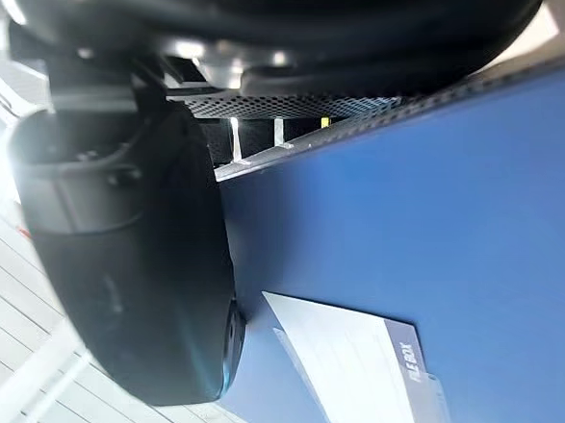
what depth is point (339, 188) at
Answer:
Roughly 2.6 inches
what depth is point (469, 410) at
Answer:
Roughly 3.2 inches
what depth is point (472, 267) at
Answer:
Roughly 2.3 inches
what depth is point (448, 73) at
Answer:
Roughly 2.0 inches
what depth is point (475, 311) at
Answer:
Roughly 2.5 inches
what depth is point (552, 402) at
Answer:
Roughly 2.6 inches
